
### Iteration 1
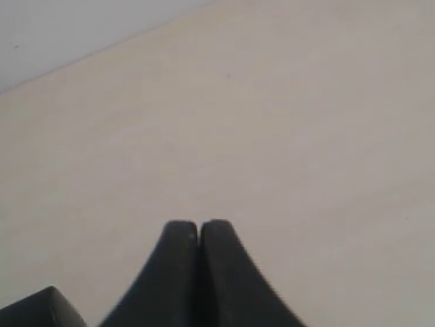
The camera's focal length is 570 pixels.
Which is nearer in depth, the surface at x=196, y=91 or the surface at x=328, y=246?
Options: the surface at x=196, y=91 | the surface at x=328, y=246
the surface at x=328, y=246
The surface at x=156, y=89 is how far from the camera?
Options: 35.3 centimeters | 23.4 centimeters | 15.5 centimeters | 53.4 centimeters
53.4 centimeters
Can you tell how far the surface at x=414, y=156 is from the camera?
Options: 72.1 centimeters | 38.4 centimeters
38.4 centimeters

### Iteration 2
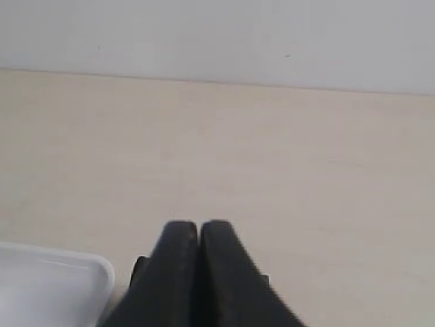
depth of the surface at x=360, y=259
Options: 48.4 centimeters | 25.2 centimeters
48.4 centimeters
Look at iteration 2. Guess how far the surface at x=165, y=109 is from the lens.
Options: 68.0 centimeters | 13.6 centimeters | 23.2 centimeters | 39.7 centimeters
68.0 centimeters
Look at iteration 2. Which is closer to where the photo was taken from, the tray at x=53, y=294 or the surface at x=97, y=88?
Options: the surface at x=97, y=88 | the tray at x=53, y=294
the tray at x=53, y=294
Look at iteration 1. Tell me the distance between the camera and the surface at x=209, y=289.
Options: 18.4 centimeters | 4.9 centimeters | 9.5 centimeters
9.5 centimeters
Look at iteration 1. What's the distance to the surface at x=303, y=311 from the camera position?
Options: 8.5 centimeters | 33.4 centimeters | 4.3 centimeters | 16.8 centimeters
33.4 centimeters
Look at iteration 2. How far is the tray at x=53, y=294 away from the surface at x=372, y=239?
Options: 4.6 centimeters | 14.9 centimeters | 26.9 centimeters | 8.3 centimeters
26.9 centimeters
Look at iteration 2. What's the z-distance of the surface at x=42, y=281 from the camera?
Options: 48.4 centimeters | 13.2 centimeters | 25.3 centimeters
48.4 centimeters
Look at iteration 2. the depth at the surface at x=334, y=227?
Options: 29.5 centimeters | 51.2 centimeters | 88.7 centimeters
51.2 centimeters
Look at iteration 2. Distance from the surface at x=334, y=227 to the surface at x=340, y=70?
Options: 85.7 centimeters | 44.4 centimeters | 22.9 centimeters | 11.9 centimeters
22.9 centimeters
